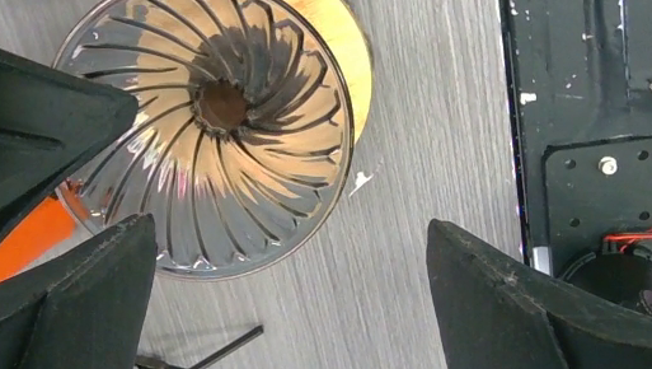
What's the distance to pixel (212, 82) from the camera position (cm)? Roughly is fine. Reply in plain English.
The distance from the camera to pixel (212, 82) is 26 cm.
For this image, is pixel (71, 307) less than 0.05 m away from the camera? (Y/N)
N
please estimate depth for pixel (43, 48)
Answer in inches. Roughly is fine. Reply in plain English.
Pixel (43, 48) is at a depth of 15 in.
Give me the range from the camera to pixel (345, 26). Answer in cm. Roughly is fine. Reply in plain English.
From where the picture was taken, pixel (345, 26) is about 25 cm away.
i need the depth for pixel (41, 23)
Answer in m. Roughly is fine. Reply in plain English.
Pixel (41, 23) lies at roughly 0.37 m from the camera.
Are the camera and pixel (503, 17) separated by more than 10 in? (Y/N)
Y
